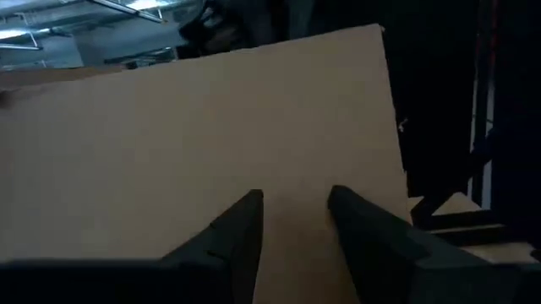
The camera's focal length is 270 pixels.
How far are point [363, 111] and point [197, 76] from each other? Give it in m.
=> 0.073 m.
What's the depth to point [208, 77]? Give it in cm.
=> 12.1 cm.
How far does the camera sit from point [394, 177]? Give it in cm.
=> 10.3 cm.
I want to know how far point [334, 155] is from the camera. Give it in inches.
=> 4.2 in.
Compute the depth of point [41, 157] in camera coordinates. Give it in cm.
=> 13.4 cm.
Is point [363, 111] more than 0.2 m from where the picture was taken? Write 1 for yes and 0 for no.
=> 0
